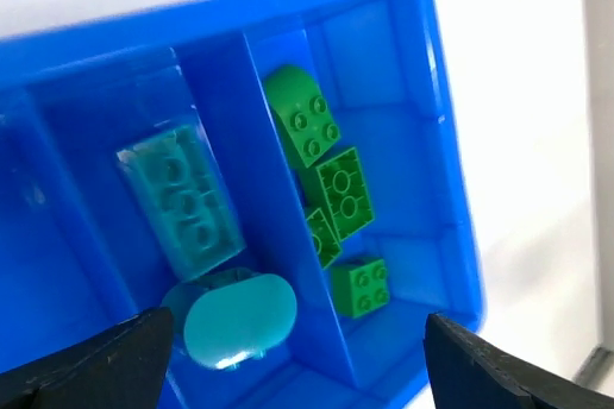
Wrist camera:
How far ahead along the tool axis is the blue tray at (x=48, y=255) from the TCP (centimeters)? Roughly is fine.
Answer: 5 cm
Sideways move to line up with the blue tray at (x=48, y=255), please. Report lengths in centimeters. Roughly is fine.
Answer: 11 cm to the left
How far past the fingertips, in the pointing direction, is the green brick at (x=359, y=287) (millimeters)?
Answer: 93 mm
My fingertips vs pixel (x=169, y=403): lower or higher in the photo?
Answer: higher
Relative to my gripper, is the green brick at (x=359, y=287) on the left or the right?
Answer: right
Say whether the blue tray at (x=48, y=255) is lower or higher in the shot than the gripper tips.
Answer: higher
